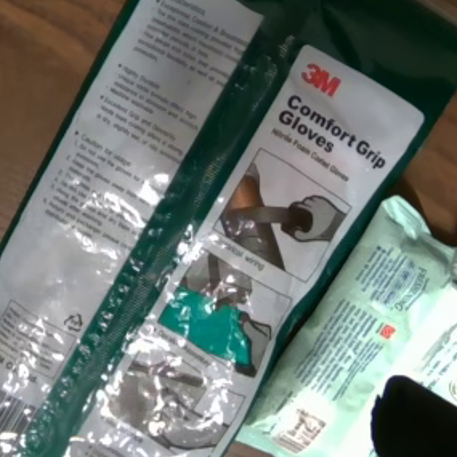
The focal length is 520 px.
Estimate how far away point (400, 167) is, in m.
0.220
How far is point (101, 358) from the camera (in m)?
0.229
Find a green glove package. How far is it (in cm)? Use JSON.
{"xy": [276, 74], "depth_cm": 21.1}
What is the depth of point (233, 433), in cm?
22.9
